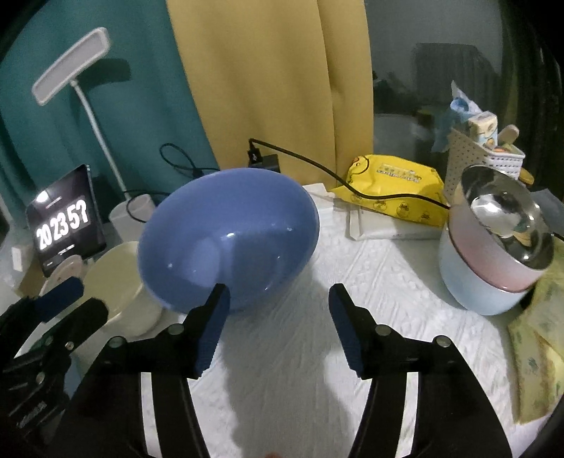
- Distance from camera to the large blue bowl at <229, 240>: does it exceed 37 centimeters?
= no
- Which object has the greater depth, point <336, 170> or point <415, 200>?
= point <336, 170>
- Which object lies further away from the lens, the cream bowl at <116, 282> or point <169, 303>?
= cream bowl at <116, 282>
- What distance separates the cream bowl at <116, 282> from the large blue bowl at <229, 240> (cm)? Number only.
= 17.4
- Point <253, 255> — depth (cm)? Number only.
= 23.1
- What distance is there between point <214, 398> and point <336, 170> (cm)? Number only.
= 31.7
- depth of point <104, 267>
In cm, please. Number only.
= 21.0
